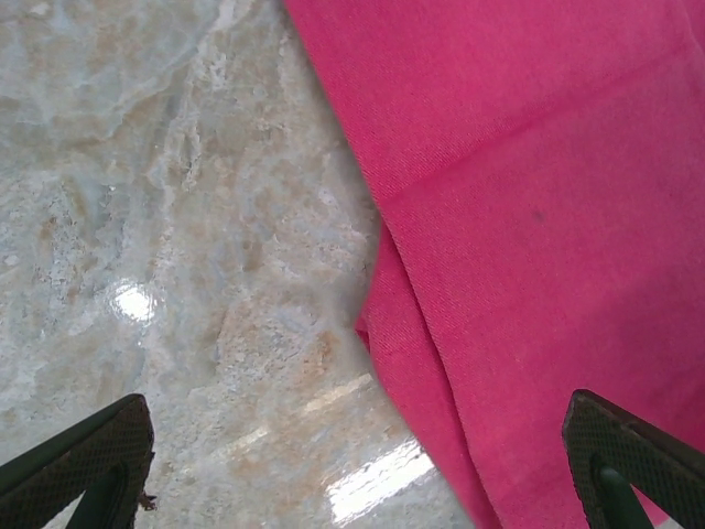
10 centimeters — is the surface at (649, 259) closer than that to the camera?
No
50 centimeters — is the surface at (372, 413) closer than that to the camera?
Yes
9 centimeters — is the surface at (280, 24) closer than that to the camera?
No
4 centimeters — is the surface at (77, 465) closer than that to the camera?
No
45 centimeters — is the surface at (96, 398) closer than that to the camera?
Yes
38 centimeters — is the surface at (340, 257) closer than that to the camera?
Yes
